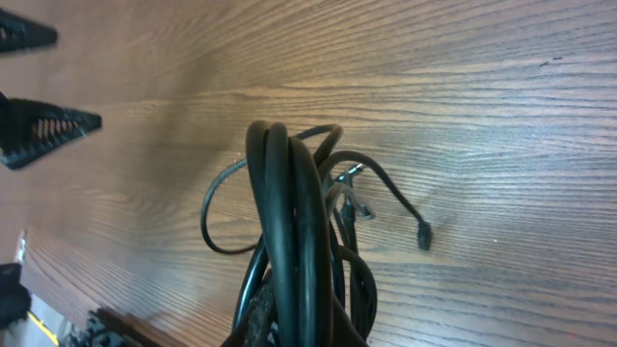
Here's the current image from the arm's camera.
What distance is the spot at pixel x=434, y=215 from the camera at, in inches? About 10.4 inches
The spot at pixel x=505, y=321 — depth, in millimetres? About 230 millimetres
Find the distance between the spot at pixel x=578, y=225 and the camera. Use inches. About 8.4 inches
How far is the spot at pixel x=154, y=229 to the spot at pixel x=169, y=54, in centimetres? About 27.7 centimetres
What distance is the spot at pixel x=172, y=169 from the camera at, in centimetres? About 46.5 centimetres
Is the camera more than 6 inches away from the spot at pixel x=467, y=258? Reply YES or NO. YES
